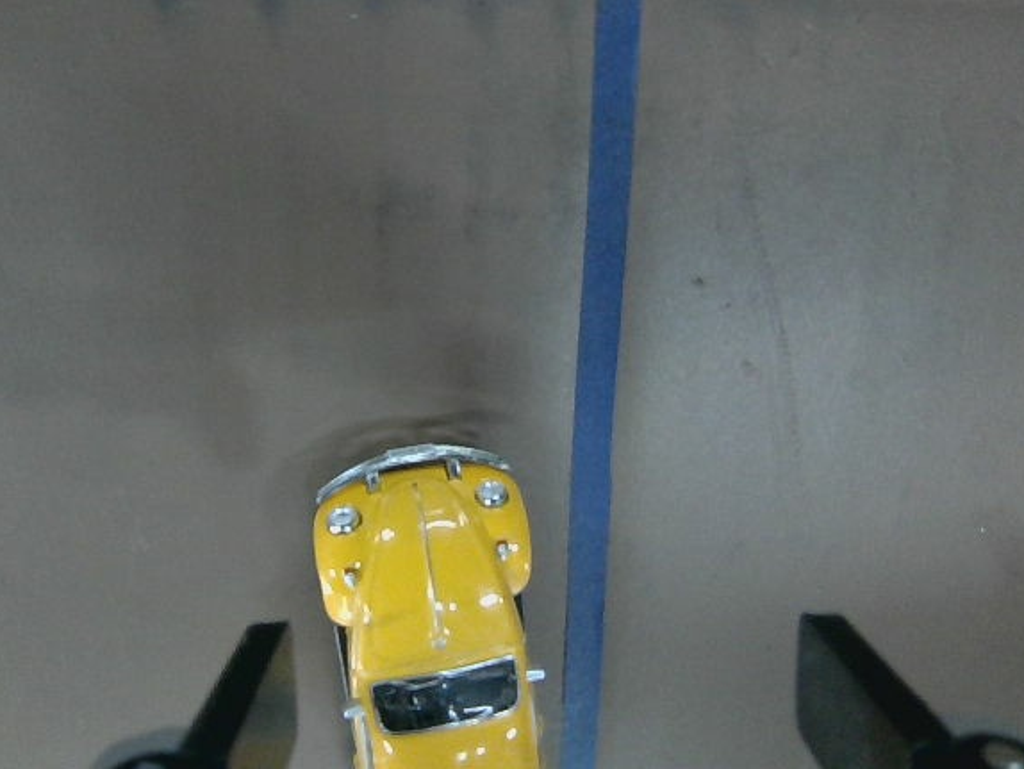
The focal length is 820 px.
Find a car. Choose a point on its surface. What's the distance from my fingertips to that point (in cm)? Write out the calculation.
Where the fingertips would meet: at (541, 645), depth ≈ 16.0 cm
Car: at (421, 529), depth ≈ 17.7 cm
Ahead = object depth - fingertip depth = 17.7 - 16.0 = 1.7 cm
Right of the fingertips ≈ -2.4 cm
Down from the fingertips ≈ -1.8 cm
Straight-line distance = √(ahead² + right² + down²) = √(1.7² + (-2.4)² + (-1.8)²) = 3.4 cm
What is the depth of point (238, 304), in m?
0.179
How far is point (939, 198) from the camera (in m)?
0.204
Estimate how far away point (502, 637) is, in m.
0.175
